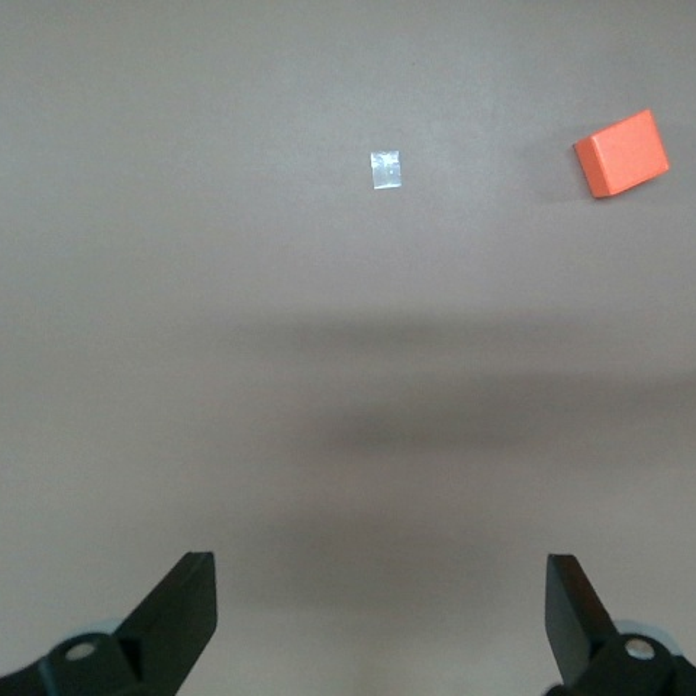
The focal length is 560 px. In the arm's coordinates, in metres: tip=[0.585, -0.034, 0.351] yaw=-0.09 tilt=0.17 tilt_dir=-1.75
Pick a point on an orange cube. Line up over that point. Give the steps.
Orange cube: pixel (624, 155)
Going straight down, the gripper lands at: (411, 323)
Error right in the picture ≈ 0.168 m
Error up in the picture ≈ 0.139 m
Picture right, in the arm's axes = (cos(yaw), sin(yaw)) = (cos(-0.09), sin(-0.09)) = (0.996, -0.090)
Picture up, in the arm's axes = (-sin(yaw), cos(yaw)) = (0.090, 0.996)
Move = error right × picture right + error up × picture up = 0.168 × (0.996, -0.090) + 0.139 × (0.090, 0.996) = (0.180, 0.123) m
Goal = tip + move = (0.585, -0.034) + (0.180, 0.123) = (0.765, 0.089) m
Length of the move = √(0.180² + 0.123²) = 0.218 m
Lined up before moving (within 0.02 m)? 0.218 ≥ 0.02, so no
